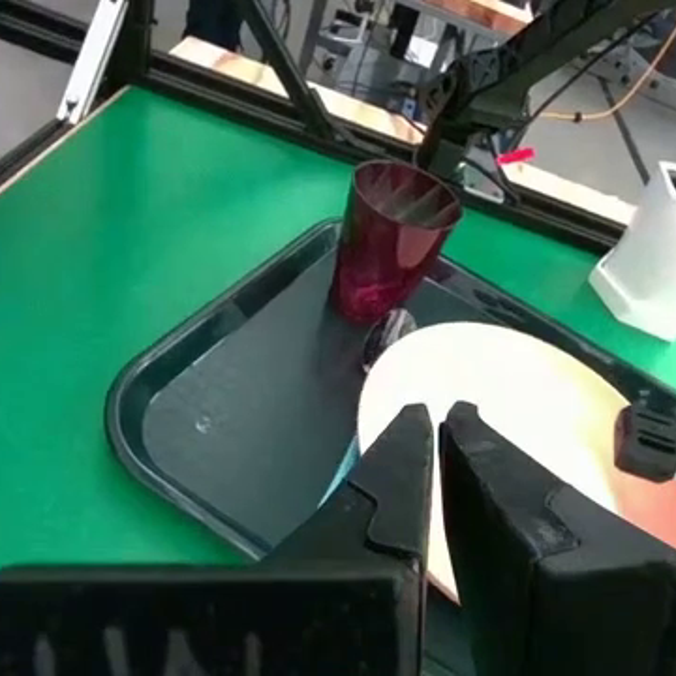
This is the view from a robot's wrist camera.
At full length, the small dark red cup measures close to 12.5 centimetres.
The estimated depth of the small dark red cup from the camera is 44.2 centimetres.
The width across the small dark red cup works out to 7.5 centimetres.
